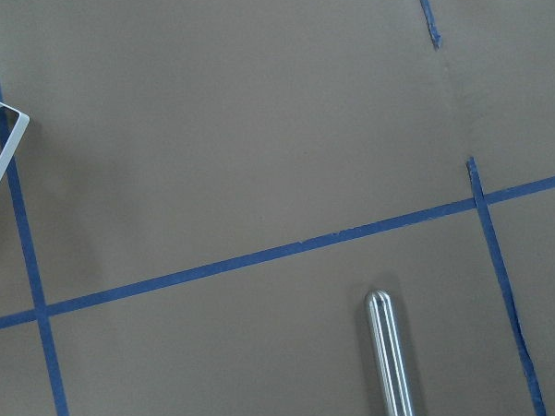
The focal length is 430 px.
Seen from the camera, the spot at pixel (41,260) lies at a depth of 377 mm.
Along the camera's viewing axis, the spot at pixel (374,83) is 393 mm out.
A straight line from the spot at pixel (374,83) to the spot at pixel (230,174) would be 156 mm long.
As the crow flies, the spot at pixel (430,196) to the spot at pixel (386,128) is 73 mm.
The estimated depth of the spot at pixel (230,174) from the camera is 385 mm.
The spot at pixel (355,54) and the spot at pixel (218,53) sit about 125 mm from each other.
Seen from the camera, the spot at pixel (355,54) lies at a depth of 395 mm.
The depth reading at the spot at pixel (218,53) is 394 mm.
